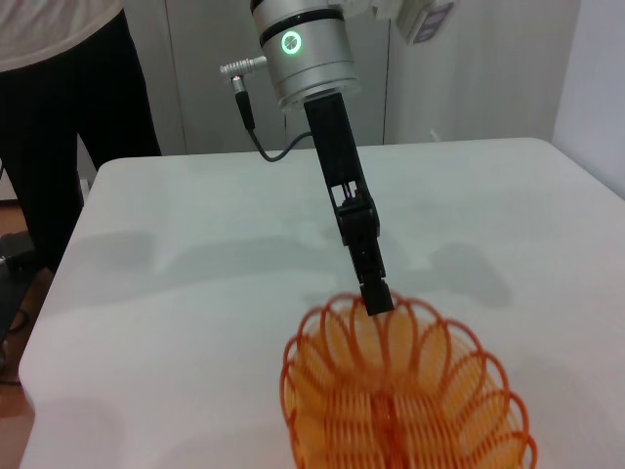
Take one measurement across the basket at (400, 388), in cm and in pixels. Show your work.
Actual span ≈ 16.8 cm
Edges: (280, 381), (507, 381)
Span in the image = 507 − 280 = 227 px
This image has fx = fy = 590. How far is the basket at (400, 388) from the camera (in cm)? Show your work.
Distance from the camera = focal length × actual span ÷ span in the image = 590 × 16.8 ÷ 227 = 43.7 cm
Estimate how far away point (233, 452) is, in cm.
38.0
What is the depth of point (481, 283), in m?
0.548
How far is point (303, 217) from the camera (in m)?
0.645
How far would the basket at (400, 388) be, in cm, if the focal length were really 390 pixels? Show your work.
Distance from the camera = focal length × actual span ÷ span in the image = 390 × 16.8 ÷ 227 = 28.9 cm
